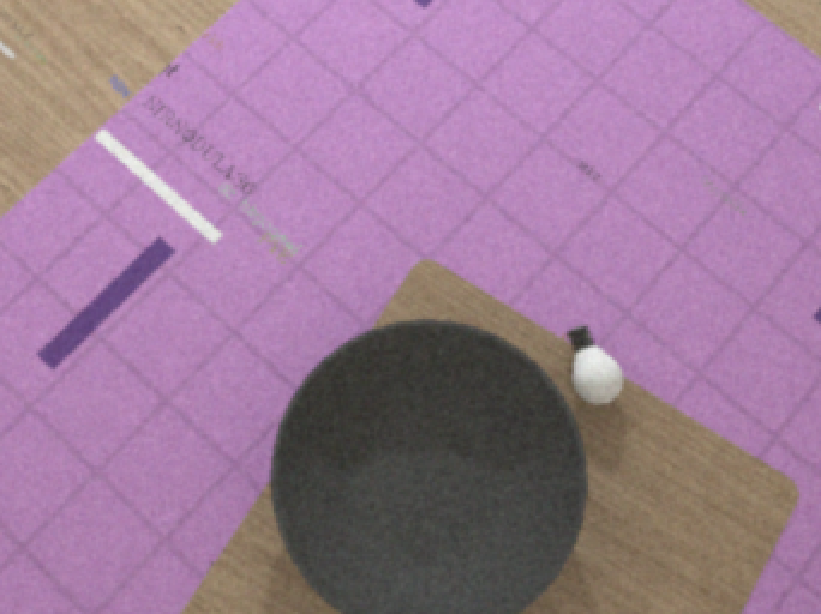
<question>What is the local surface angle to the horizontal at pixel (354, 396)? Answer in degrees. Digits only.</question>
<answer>41</answer>
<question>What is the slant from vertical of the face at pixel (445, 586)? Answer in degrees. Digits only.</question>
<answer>54</answer>
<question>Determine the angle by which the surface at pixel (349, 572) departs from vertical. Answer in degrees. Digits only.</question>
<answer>46</answer>
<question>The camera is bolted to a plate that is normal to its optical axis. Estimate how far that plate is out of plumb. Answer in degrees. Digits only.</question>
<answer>74</answer>
